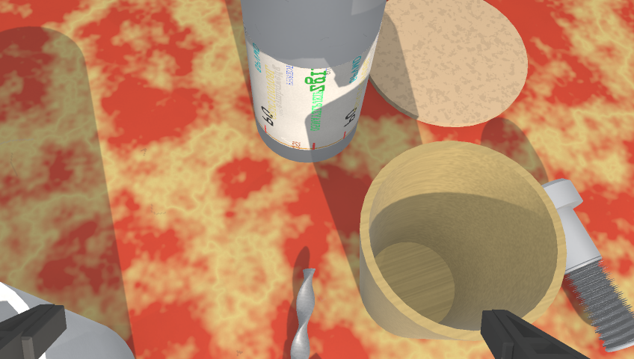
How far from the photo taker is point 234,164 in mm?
269

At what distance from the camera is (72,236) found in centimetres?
24.9

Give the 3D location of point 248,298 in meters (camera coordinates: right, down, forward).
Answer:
(-0.032, 0.057, 0.241)

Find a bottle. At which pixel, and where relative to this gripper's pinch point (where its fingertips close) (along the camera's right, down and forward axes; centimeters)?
(309, 71), offset (0.7, -7.4, 8.0)

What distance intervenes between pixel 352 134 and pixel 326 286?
0.268 ft

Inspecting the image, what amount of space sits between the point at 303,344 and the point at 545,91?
0.20 m

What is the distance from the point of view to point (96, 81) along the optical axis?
286mm

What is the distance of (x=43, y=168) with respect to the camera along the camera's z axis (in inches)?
10.36

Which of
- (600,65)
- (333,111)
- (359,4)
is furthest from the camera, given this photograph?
(600,65)

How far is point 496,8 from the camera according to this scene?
1.036 ft

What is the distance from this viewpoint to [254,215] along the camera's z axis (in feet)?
0.85

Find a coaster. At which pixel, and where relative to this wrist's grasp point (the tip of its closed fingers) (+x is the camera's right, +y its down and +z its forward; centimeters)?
(448, 60), offset (8.7, -10.1, 18.1)

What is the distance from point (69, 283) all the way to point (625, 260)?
10.79 inches

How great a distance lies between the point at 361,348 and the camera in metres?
0.23

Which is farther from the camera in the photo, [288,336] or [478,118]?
[478,118]

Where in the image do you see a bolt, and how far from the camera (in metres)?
[589,272], 0.231 metres

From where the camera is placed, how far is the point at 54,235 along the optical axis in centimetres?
24.9

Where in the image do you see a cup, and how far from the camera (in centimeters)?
[457, 242], 23.2 centimeters

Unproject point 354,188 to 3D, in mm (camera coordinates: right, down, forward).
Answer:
(19, 5, 267)

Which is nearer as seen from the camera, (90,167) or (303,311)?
(303,311)

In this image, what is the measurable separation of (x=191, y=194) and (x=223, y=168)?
0.071ft
